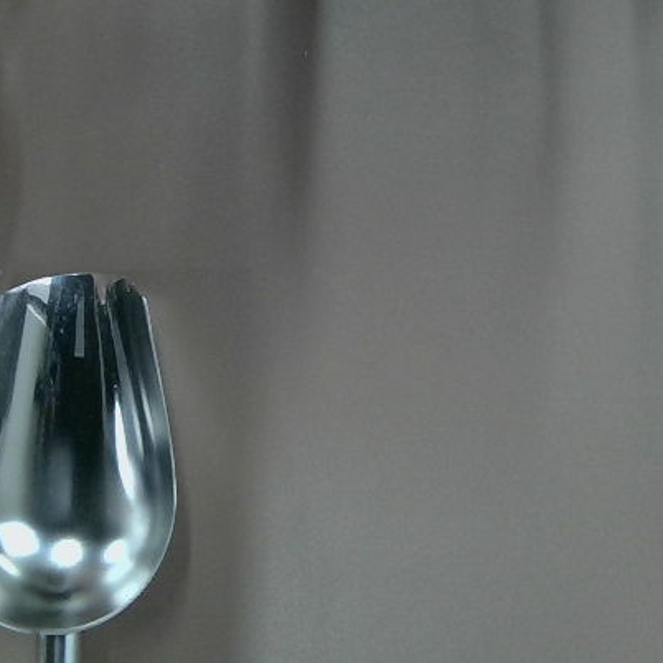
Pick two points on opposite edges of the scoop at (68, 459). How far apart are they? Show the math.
True size ≈ 14.7 cm
Opposite edges: (31, 632), (108, 282)
Size in pixels = √((108 − 31)² + (632 − 282)²) = 358 px
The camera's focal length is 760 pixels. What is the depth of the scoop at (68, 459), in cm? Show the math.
Distance from the camera = focal length × true size / size in pixels = 760 × 14.7 / 358 = 31.2 cm
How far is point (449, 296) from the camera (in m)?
0.343
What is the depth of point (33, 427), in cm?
32.3
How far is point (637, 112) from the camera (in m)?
0.340
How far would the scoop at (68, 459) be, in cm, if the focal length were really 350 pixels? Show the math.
Distance from the camera = focal length × true size / size in pixels = 350 × 14.7 / 358 = 14.4 cm
